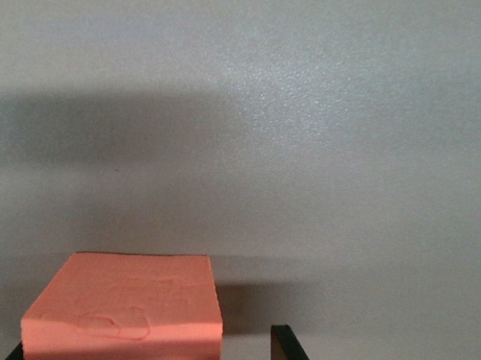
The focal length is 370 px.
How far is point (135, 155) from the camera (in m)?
0.155
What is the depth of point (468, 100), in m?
0.150
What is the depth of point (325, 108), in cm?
15.1
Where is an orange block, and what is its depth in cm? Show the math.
Position in the image: (121, 332)
Opposite edges: (22, 340), (220, 340)
Size in pixels = 220 - 22 = 198 px
True size ≈ 6.1 cm
Depth = focal length × true size / size in pixels = 370 × 6.1 / 198 = 11.4 cm
